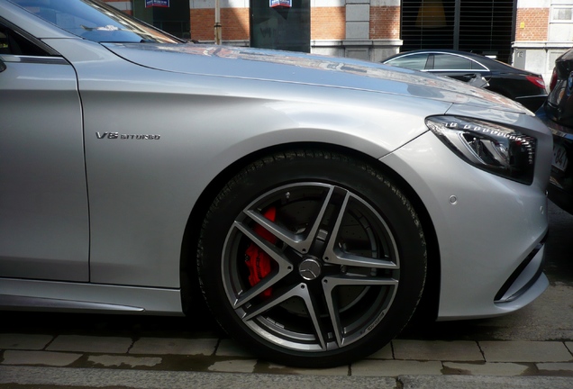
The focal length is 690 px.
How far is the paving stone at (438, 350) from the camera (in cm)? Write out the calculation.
Opposite edges: (393, 350), (480, 351)
True size: about 37.5 cm
Size in the image = sqrt((480 - 393)^2 + (351 - 350)^2) = 87 px
Depth = focal length * true size / size in the image = 690 * 37.5 / 87 = 297.4 cm
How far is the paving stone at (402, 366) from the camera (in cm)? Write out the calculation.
Opposite edges: (350, 368), (442, 368)
True size: about 37.2 cm
Size in the image = 442 - 350 = 92 px
Depth = focal length * true size / size in the image = 690 * 37.2 / 92 = 279.0 cm
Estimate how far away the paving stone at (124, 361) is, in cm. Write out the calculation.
Opposite edges: (87, 360), (160, 363)
True size: about 30.6 cm
Size in the image = sqrt((160 - 87)^2 + (363 - 360)^2) = 73 px
Depth = focal length * true size / size in the image = 690 * 30.6 / 73 = 289.2 cm
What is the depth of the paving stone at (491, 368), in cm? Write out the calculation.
Opposite edges: (443, 366), (528, 367)
True size: about 34.4 cm
Size in the image = sqrt((528 - 443)^2 + (367 - 366)^2) = 85 px
Depth = focal length * true size / size in the image = 690 * 34.4 / 85 = 279.2 cm
